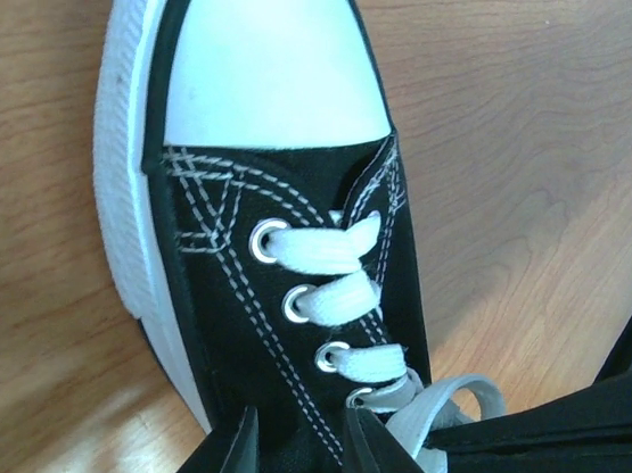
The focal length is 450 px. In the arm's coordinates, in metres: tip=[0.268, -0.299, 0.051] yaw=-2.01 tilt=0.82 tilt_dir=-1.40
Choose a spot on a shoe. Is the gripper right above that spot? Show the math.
Shoe: pixel (251, 187)
Spot straight below the gripper: (276, 424)
Error right in the picture ~ -0.013 m
Error up in the picture ~ 0.051 m
Picture right, in the arm's axes = (cos(yaw), sin(yaw)) = (cos(-2.01), sin(-2.01)) = (-0.425, -0.905)
Picture up, in the arm's axes = (-sin(yaw), cos(yaw)) = (0.905, -0.425)
Move = error right * picture right + error up * picture up = -0.013 * (-0.425, -0.905) + 0.051 * (0.905, -0.425) = (0.052, -0.010) m
Goal = tip + move = (0.268, -0.299) + (0.052, -0.010) = (0.320, -0.309) m
Length of the move = sqrt(0.052**2 + (-0.010)**2) = 0.053 m
Lined up (within 0.02 m)? 0.053 >= 0.02, so no
